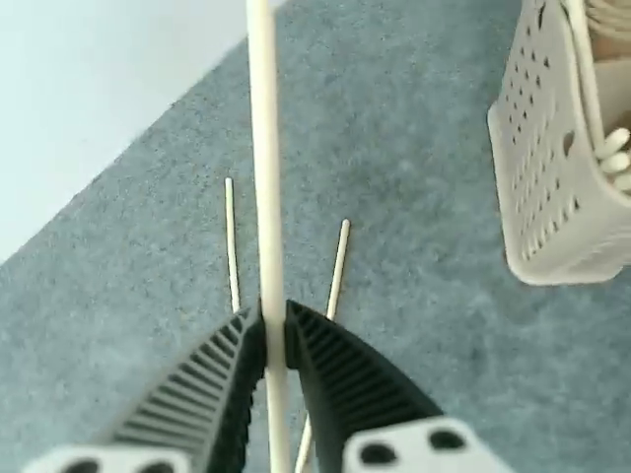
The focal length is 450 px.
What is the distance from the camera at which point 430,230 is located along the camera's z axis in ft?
1.024

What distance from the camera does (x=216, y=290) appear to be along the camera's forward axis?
1.078 ft

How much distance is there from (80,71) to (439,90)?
283 millimetres

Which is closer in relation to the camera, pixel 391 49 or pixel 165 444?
pixel 165 444

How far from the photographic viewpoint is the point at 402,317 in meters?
0.303

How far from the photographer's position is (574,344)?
284 mm

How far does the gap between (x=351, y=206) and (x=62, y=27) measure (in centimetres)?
25.2

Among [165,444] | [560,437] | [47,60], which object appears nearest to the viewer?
[165,444]

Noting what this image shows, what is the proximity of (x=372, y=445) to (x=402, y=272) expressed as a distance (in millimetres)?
243

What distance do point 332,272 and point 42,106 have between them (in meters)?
0.270

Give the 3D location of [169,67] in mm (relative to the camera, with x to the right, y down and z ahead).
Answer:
(-112, -132, 366)

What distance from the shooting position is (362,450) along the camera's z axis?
0.072 metres

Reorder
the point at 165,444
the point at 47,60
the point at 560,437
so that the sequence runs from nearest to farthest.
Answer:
the point at 165,444 → the point at 560,437 → the point at 47,60

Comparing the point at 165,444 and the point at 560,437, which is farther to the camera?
the point at 560,437

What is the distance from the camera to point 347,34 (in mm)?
343

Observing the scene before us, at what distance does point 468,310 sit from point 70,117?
340 millimetres

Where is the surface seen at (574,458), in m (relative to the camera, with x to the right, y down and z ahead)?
(0.161, 0.138, 0.268)

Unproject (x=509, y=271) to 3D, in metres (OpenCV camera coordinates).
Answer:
(0.135, 0.028, 0.300)

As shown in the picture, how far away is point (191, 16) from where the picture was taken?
1.200 feet

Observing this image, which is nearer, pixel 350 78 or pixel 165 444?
pixel 165 444

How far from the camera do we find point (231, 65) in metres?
0.359

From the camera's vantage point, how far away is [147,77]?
367mm

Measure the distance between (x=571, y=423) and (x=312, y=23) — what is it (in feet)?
1.079
